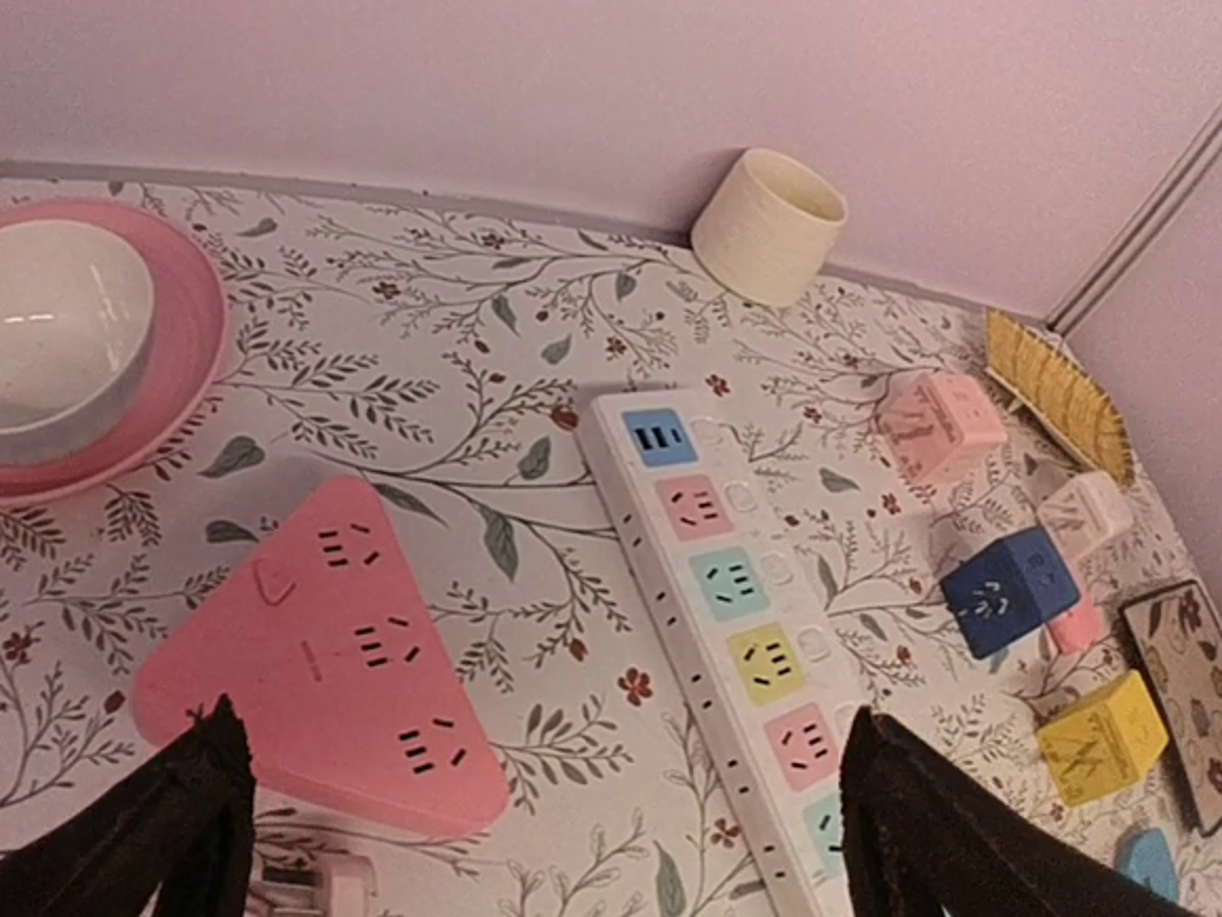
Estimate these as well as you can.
which is wider irl, the blue cube located at x=1012, y=584 or the white mug?
the white mug
The yellow cube located at x=1107, y=738: which way does the white mug have to move to get there, right or left?
right
the move from the blue cube located at x=1012, y=584 to the yellow cube located at x=1107, y=738 in camera left/right, up/down, forward/back? [cm]
right 6 centimetres, down 9 centimetres and back 5 centimetres
Which way, left or right, should the plate located at x=188, y=294 be dragged across the image to reach the white mug?
right
Should the blue cube located at x=1012, y=584 go down or up in the frame in order to reach the plate located at x=188, y=294?
up
